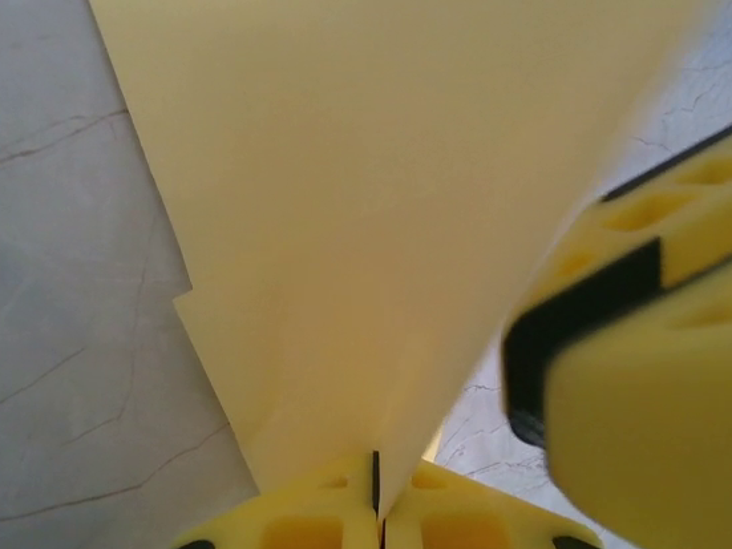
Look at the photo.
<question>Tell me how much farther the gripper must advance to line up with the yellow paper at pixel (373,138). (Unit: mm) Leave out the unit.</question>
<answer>40</answer>
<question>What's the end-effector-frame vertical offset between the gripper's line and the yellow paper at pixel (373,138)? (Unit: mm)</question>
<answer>up 53</answer>
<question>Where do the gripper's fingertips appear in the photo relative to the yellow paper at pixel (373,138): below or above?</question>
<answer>below</answer>
